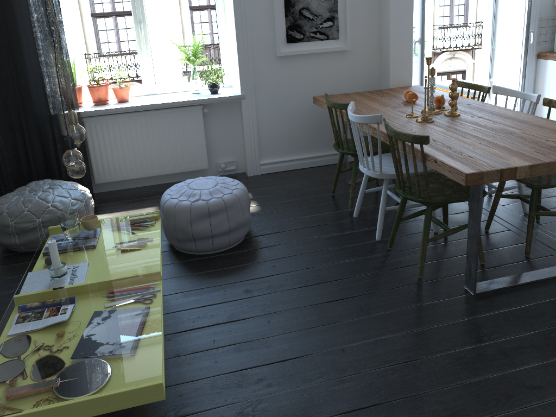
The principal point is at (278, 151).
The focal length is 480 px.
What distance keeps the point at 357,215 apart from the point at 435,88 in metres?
3.76

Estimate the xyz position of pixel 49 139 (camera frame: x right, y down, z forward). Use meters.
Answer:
(-1.82, -0.09, 3.81)

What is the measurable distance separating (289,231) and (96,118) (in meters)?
1.95

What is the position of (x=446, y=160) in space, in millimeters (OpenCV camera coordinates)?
(816, 43, 2321)

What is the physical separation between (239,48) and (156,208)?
1516 mm

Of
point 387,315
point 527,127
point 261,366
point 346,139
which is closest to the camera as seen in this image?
point 261,366

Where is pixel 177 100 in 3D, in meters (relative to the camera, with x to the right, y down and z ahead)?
(-0.88, -0.45, 4.16)

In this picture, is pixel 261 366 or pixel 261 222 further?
pixel 261 222

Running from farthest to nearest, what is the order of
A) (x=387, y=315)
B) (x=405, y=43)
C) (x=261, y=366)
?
(x=405, y=43)
(x=387, y=315)
(x=261, y=366)

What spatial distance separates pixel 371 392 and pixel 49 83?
3.21m

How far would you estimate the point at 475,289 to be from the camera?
8.03ft

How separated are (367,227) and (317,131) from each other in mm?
1454

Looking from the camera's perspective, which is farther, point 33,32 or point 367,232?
point 33,32

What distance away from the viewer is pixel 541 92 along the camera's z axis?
4.89 meters

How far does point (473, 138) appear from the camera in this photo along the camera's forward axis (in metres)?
2.66

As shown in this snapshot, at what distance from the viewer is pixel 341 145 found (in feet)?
11.6

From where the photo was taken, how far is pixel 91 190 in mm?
4020

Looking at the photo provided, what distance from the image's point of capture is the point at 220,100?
4.19 meters

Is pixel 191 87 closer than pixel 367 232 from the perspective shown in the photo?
No

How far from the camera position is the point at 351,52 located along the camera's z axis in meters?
4.39

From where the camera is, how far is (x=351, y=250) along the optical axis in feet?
9.80

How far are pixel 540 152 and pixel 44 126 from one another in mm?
3444

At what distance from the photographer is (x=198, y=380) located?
6.62 ft
